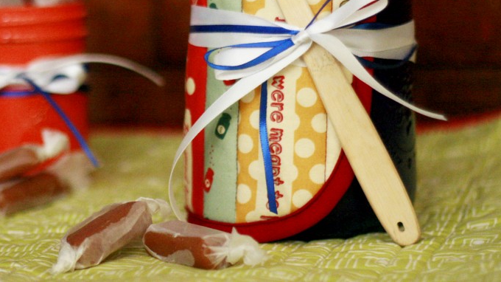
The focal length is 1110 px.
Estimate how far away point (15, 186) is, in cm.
61.3
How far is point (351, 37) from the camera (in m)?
0.529
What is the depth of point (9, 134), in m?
0.660
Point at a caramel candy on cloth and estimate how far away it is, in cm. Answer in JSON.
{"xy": [200, 245], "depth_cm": 50.7}
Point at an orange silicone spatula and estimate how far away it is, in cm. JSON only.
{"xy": [324, 69], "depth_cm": 52.6}
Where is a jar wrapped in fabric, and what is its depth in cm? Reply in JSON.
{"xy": [293, 98], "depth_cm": 53.1}
